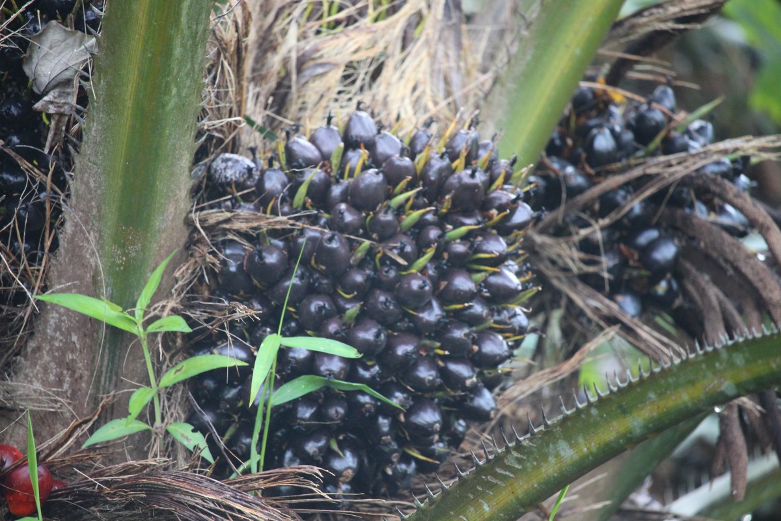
Prompt: I'm curious how wide the young weed seedling near (297, 383) is.
Response: 134 millimeters

Prompt: How broad is the oil palm fruit bunch near (373, 294)?
Response: 341 millimeters

Prompt: How long is the young weed seedling near (297, 383), measured along its longest visible side?
Response: 198 millimeters

